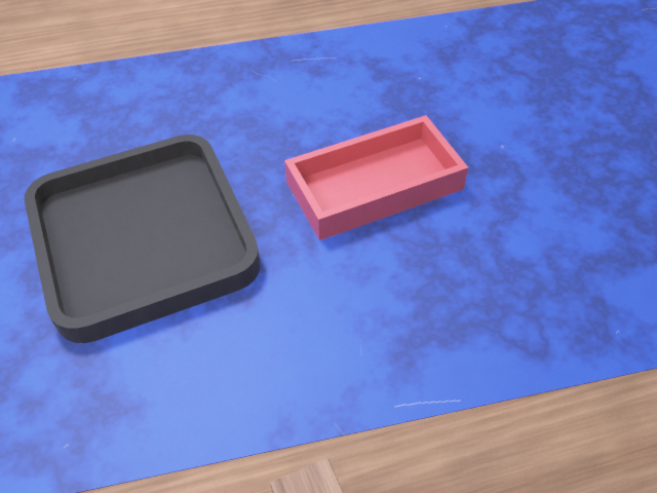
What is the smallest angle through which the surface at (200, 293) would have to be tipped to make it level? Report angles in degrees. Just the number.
89
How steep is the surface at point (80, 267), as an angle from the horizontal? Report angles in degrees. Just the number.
0
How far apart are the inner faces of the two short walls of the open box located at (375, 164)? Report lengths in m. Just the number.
0.095
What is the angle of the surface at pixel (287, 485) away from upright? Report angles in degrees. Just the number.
90
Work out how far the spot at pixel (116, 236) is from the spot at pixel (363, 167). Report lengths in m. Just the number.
0.167
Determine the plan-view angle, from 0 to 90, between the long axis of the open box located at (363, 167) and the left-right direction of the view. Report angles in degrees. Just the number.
24
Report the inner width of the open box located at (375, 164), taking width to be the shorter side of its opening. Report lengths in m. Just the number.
0.046
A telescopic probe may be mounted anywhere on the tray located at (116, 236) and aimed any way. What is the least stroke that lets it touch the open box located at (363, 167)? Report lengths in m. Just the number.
0.039
